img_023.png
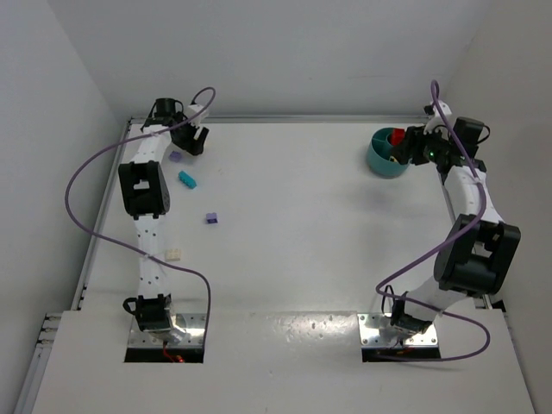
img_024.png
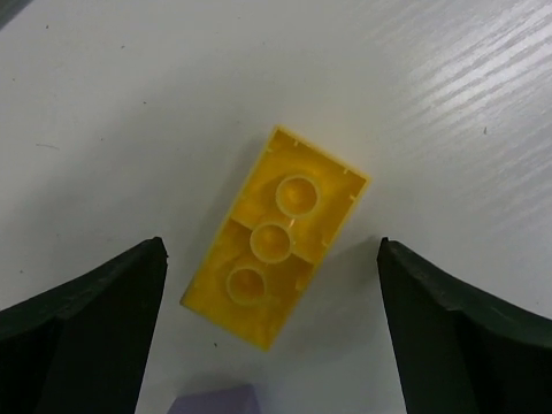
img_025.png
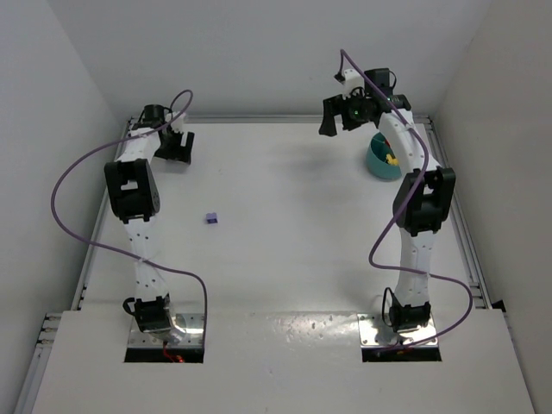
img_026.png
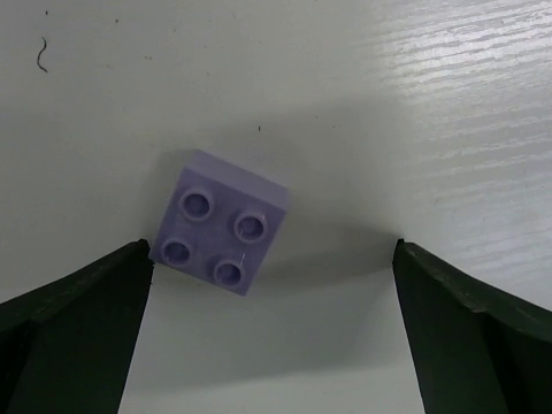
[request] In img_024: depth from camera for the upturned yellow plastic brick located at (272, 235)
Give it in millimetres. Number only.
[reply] 134
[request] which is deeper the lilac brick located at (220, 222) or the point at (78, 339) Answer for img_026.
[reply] lilac brick located at (220, 222)
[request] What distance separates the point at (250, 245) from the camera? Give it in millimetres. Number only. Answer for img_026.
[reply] 129
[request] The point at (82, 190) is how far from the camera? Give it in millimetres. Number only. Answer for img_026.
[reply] 146
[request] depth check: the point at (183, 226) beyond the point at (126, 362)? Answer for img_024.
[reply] Yes.
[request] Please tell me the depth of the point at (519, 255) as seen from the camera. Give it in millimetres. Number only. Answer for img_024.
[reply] 144
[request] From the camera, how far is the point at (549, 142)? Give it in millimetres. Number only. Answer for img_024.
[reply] 136
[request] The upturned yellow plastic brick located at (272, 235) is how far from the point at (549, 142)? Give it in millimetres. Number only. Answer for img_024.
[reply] 91
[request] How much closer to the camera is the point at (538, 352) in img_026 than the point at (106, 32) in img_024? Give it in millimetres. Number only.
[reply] 85
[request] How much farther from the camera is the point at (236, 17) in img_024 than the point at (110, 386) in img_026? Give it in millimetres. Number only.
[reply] 24
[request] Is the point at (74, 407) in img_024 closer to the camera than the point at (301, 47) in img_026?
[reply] Yes.
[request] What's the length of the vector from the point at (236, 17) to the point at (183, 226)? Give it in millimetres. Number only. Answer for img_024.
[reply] 72
